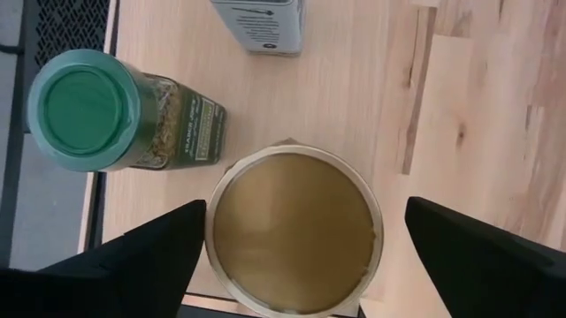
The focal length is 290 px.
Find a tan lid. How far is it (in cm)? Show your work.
Location: (294, 231)
Endpoints: (205, 230), (383, 230)
Size in pixels = 383 − 205 = 178 px
True size ≈ 6.1 cm
Distance from the camera = focal length × true size / size in pixels = 290 × 6.1 / 178 = 9.9 cm
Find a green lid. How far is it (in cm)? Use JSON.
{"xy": [84, 108], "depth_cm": 10.2}
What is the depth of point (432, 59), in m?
0.331
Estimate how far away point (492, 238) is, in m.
0.071
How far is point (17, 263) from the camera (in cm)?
120.5
